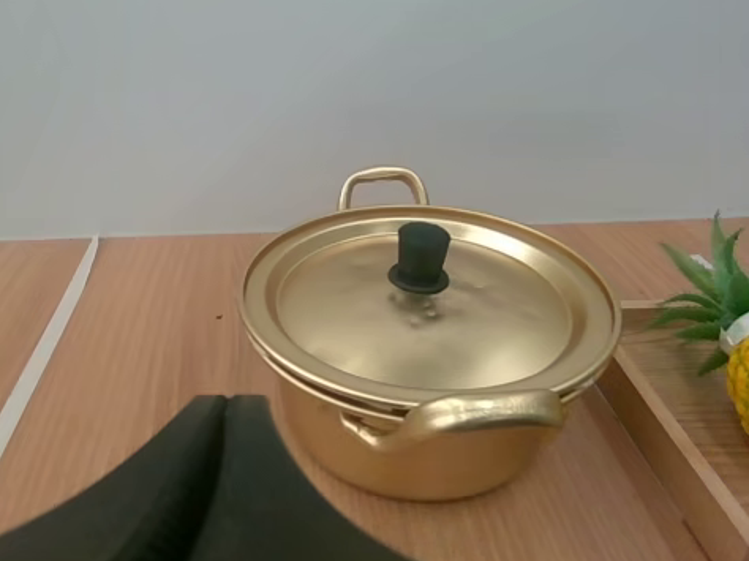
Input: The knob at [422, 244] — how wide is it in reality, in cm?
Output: 2.0 cm
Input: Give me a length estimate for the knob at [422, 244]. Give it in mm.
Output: 32 mm
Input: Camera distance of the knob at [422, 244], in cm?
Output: 26.8 cm
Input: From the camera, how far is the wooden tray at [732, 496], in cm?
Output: 25.8 cm
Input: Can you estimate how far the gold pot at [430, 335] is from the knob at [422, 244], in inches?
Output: 1.6 in
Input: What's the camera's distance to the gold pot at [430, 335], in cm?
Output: 25.2 cm
